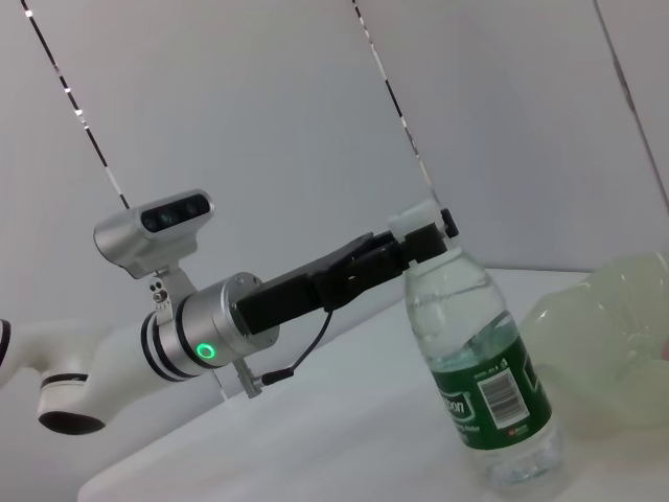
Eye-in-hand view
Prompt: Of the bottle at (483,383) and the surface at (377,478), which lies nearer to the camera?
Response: the bottle at (483,383)

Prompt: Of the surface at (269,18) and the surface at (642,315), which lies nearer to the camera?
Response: the surface at (642,315)

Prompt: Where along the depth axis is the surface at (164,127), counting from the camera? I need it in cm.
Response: roughly 81.2 centimetres

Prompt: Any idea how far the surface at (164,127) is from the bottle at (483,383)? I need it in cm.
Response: roughly 58.5 centimetres

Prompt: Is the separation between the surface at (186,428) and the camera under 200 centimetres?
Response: yes

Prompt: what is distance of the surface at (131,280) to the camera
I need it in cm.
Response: roughly 81.1 centimetres

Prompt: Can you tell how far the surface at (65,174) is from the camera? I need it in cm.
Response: roughly 77.2 centimetres

